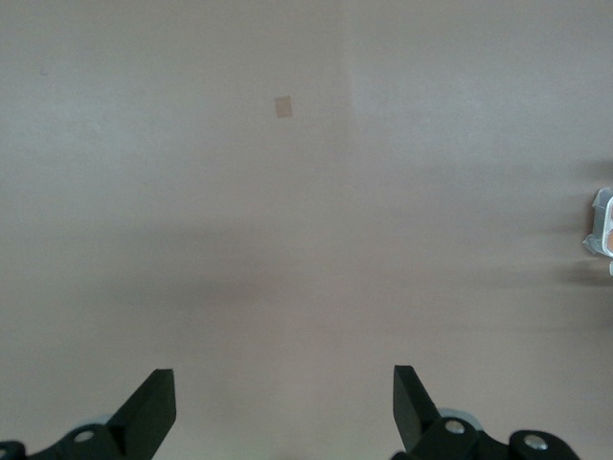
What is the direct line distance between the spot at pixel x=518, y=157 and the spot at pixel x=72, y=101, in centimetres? 68.9 cm
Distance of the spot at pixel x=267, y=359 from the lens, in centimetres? 63.5 cm
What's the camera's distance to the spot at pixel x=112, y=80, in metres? 0.561 m
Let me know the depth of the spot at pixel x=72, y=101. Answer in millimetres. 570 mm
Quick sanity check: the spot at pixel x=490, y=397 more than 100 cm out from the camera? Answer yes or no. no
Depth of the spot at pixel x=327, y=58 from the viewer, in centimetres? 54.2 cm
